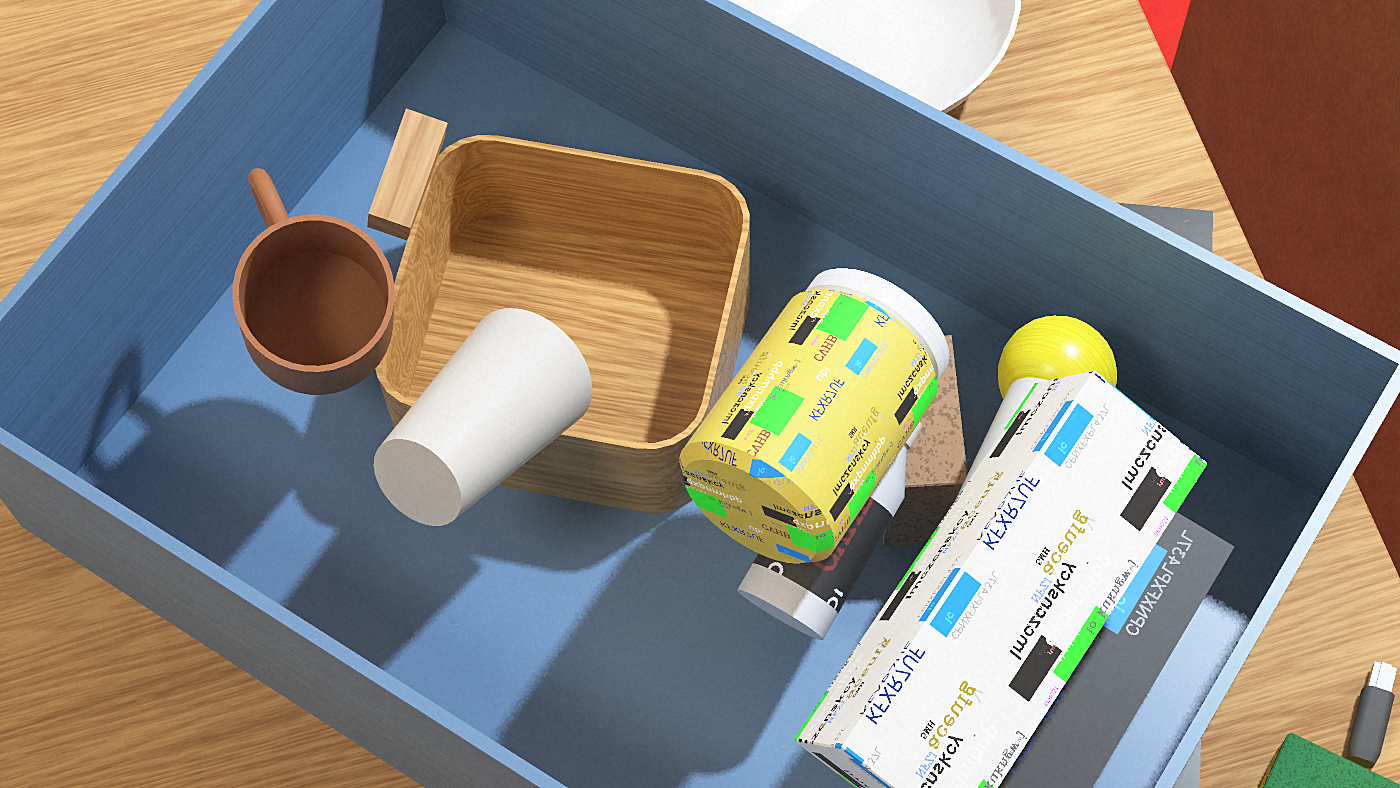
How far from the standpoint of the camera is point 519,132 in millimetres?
1386

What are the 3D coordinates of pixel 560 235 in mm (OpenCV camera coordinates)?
(-80, -91, 1352)

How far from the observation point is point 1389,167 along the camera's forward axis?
1.895 meters

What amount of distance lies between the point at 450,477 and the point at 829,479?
0.179 meters

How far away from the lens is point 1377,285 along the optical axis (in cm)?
198.3

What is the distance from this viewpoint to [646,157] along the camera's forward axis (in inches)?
54.21

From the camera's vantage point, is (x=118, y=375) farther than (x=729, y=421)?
Yes

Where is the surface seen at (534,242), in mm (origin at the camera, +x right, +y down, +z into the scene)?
(-95, -87, 1350)

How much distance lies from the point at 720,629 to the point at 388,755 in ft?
0.613

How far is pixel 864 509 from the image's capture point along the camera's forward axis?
1.155 meters

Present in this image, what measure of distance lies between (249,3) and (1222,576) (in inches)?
26.52

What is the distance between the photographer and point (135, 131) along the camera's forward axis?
1396 mm

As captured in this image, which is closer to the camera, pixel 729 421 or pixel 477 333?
pixel 729 421

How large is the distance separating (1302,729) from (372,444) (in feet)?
1.717

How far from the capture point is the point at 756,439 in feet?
3.510

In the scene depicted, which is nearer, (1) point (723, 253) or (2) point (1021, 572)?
(2) point (1021, 572)

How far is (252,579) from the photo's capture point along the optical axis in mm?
1268
